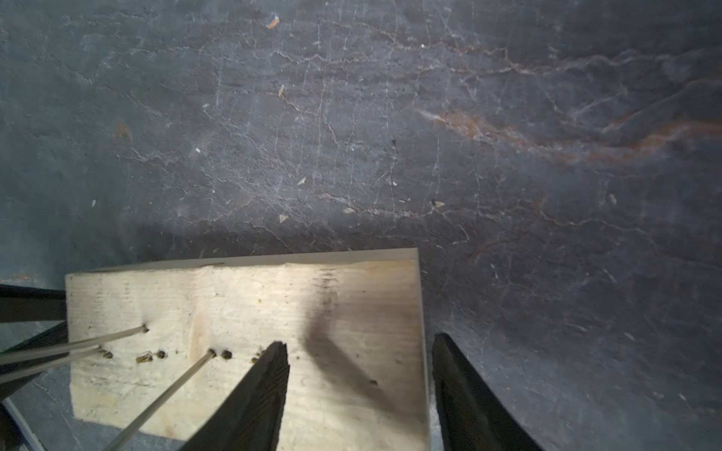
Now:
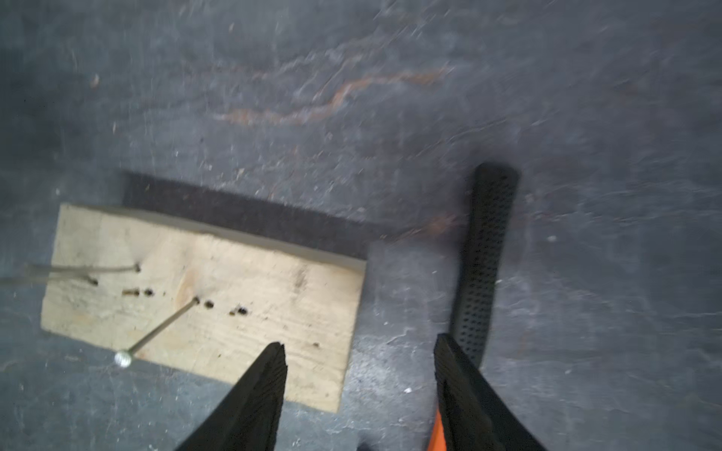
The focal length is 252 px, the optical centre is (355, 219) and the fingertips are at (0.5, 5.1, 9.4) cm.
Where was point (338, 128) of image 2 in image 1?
[634, 192]
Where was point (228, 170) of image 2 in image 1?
[419, 197]
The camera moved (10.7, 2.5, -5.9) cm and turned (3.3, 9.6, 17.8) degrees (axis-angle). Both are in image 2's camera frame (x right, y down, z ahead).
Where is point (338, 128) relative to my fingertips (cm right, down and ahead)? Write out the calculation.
Same point in image 1: (634, 192)
Lens distortion: small
With the camera's turn undone = (634, 192) rotated by (-3.3, -9.6, -17.8) degrees = (537, 144)
Shift in x = 537 - 338 = 199 px
Pixels from centre = 537 - 355 = 182 px
Depth = (focal length * move right - pixels from centre * move ahead) / shift = (252 * 10.7 - 182 * (-5.9)) / 199 = (2696.4 - (-1073.8)) / 199 = 3770.2 / 199 = 18.9 cm
Right of the camera: about -1.3 cm
Down from the camera: about -6.3 cm
From the fingertips = (right, down, depth) - fingertips = (-1.3, -6.3, 18.9) - (0.5, 5.1, 9.4) = (-1.8, -11.4, 9.5) cm
Would closing now pinch that exact spot? no
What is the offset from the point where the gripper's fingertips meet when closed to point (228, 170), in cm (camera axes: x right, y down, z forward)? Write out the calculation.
Same point in image 1: (419, 197)
Lens distortion: small
With the camera's turn undone = (419, 197) rotated by (-3.3, -9.6, -17.8) degrees = (369, 200)
Shift in x = 369 - 228 = 141 px
Pixels from centre = 369 - 355 = 14 px
Depth = (focal length * move right - pixels from centre * move ahead) / shift = (252 * 10.7 - 14 * (-5.9)) / 141 = (2696.4 - (-82.6)) / 141 = 2779 / 141 = 19.7 cm
Right of the camera: about -9.9 cm
Down from the camera: about -3.5 cm
From the fingertips = (right, down, depth) - fingertips = (-9.9, -3.5, 19.7) - (0.5, 5.1, 9.4) = (-10.4, -8.6, 10.3) cm
Would closing now pinch that exact spot? no
